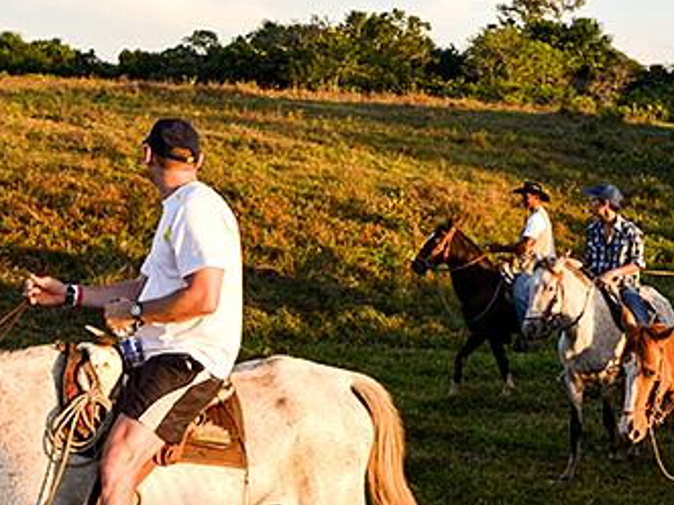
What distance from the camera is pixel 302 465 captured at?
17.2 ft

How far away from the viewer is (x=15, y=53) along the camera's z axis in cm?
6157

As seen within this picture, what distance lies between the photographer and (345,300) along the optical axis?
1710 cm

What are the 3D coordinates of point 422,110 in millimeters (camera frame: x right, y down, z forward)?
(3030, -5014, 34574)

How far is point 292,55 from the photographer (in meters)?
54.9

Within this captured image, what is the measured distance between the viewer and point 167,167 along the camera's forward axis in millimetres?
4682

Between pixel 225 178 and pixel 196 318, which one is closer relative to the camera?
pixel 196 318

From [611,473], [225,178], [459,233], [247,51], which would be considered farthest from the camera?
[247,51]

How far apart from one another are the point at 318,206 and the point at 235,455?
52.0 feet

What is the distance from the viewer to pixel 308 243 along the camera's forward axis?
18920 mm

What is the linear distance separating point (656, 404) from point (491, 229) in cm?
1368

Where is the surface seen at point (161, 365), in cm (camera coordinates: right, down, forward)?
(-80, 52, 464)

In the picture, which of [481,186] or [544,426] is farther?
[481,186]

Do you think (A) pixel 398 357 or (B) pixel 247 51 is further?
(B) pixel 247 51

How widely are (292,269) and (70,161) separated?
6.09m

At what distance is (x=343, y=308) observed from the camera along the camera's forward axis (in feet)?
54.9

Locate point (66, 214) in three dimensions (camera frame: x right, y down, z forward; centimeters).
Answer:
(-488, -69, 1845)

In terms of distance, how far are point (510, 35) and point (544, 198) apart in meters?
48.6

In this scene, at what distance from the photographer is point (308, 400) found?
17.5ft

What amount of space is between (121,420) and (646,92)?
6167 centimetres

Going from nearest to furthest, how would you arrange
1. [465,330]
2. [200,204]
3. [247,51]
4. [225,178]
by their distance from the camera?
[200,204] < [465,330] < [225,178] < [247,51]

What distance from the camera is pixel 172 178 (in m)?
4.70

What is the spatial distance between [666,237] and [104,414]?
19904mm
